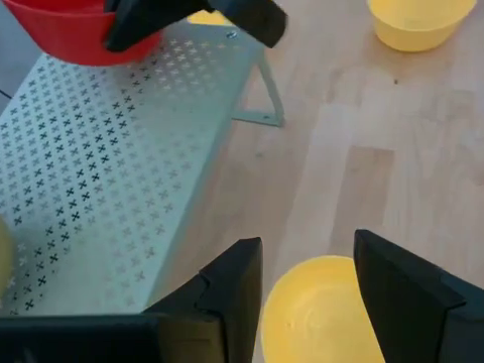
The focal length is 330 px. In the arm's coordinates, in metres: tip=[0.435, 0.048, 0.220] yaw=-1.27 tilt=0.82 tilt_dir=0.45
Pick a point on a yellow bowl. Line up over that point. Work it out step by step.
Yellow bowl: pixel (316, 326)
Going straight down, the gripper lands at: (325, 307)
Error right in the picture ≈ -0.009 m
Error up in the picture ≈ -0.015 m
Picture right, in the arm's axes = (cos(yaw), sin(yaw)) = (cos(-1.27), sin(-1.27)) = (0.296, -0.955)
Picture up, in the arm's axes = (-sin(yaw), cos(yaw)) = (0.955, 0.296)
Move = error right · picture right + error up · picture up = -0.009 · (0.296, -0.955) + (-0.015) · (0.955, 0.296) = (-0.017, 0.004) m
New position = tip + move = (0.435, 0.048) + (-0.017, 0.004) = (0.418, 0.052) m
Distance to move = √((-0.017)² + 0.004²) = 0.017 m
Lined up already (within 0.02 m)? 0.017 < 0.02, so yes
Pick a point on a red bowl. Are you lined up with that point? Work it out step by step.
Red bowl: pixel (67, 24)
Going straight down, the gripper lands at: (325, 307)
Error right in the picture ≈ -0.148 m
Error up in the picture ≈ 0.156 m
Picture right, in the arm's axes = (cos(yaw), sin(yaw)) = (cos(-1.27), sin(-1.27)) = (0.296, -0.955)
Picture up, in the arm's axes = (-sin(yaw), cos(yaw)) = (0.955, 0.296)
Move = error right · picture right + error up · picture up = -0.148 · (0.296, -0.955) + 0.156 · (0.955, 0.296) = (0.105, 0.188) m
New position = tip + move = (0.435, 0.048) + (0.105, 0.188) = (0.540, 0.236) m
Distance to move = √(0.105² + 0.188²) = 0.215 m
Lined up (within 0.02 m)? 0.215 ≥ 0.02, so no
